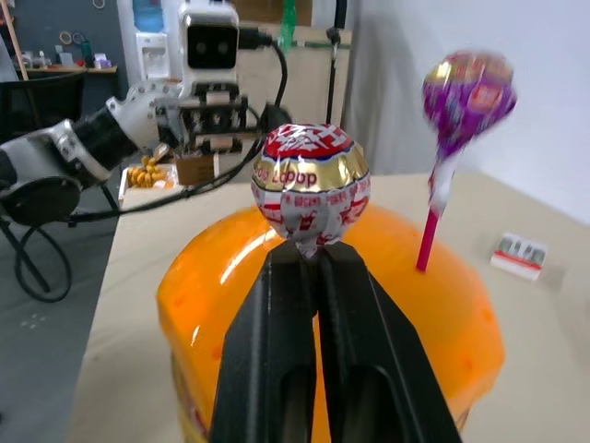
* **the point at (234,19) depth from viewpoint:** 10.9 in.
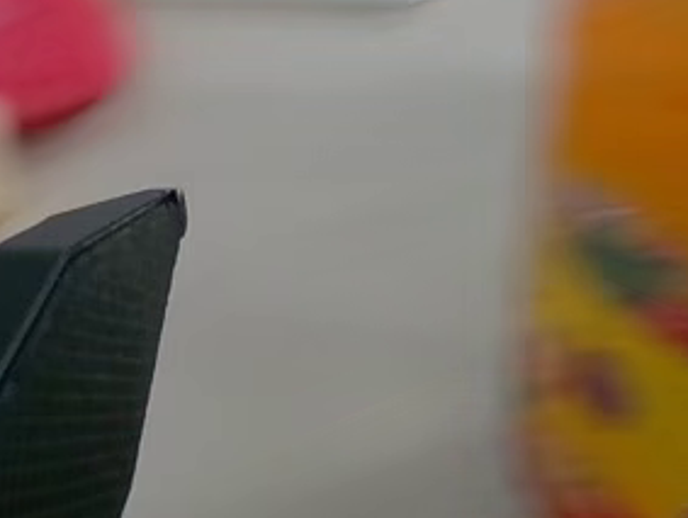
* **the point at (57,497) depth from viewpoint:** 2.9 in.
